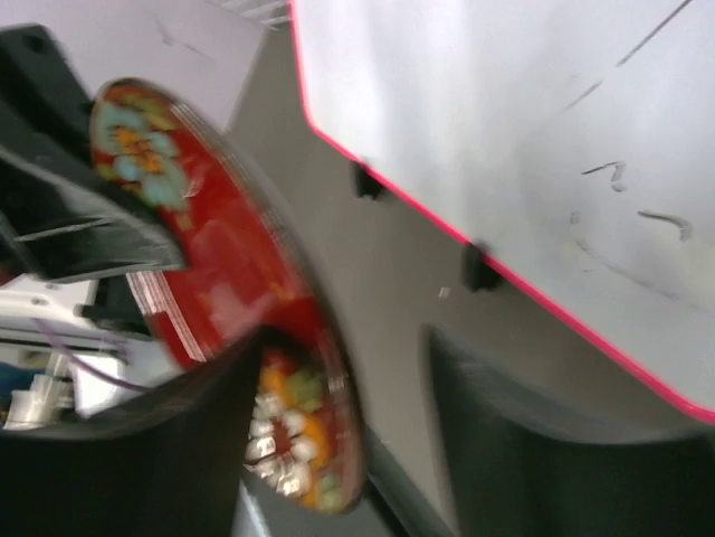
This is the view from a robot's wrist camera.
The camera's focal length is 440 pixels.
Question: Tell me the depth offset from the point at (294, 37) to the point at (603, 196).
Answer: approx. -17 inches

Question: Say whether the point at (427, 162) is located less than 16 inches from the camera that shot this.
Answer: yes

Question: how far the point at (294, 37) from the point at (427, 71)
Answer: approx. 17 inches

